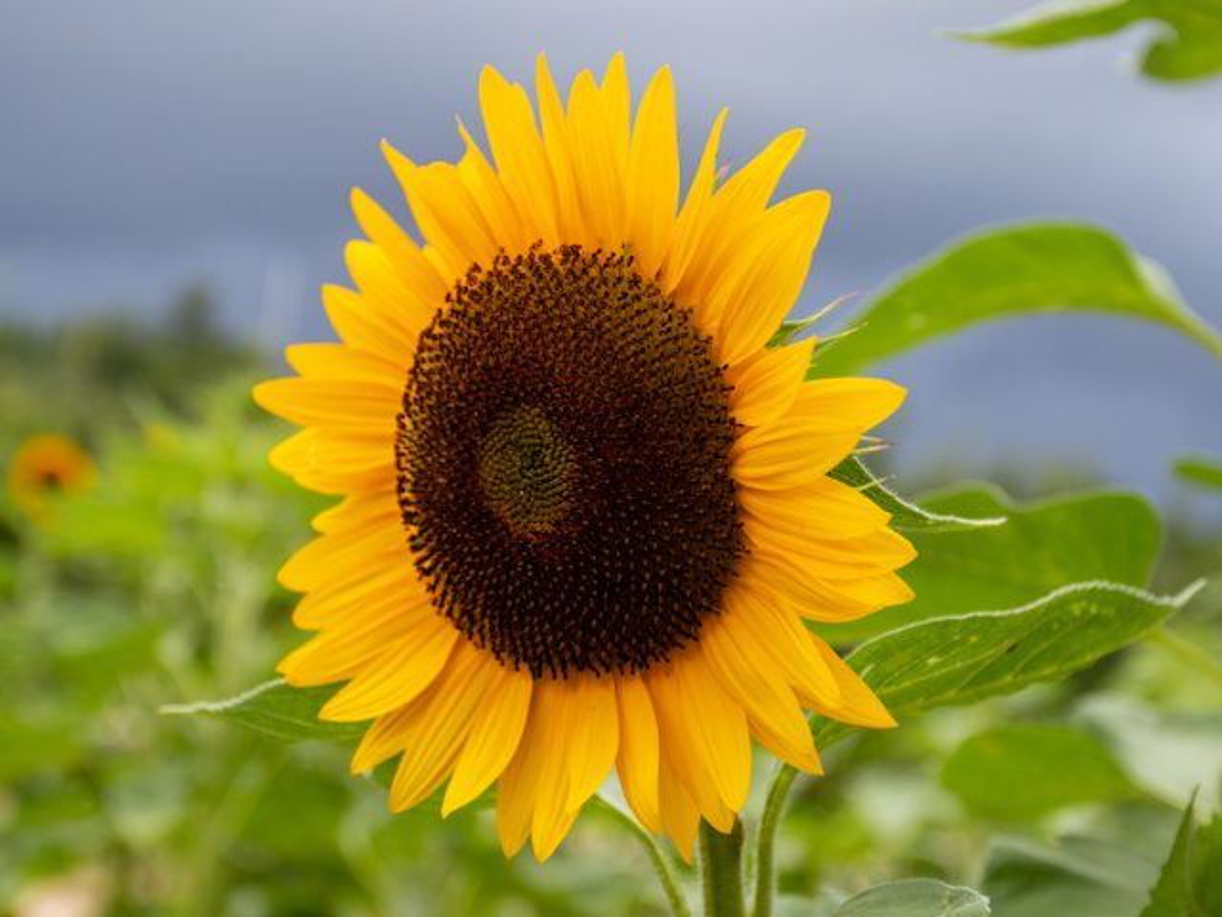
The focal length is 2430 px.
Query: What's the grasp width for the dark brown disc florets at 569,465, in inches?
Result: About 3.2 inches, judging by the image.
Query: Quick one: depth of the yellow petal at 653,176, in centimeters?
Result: That's 45.1 centimeters.
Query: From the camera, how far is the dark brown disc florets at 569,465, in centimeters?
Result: The camera is 46.6 centimeters from the dark brown disc florets at 569,465.
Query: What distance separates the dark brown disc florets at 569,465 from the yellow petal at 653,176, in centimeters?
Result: Estimated: 5.8 centimeters.
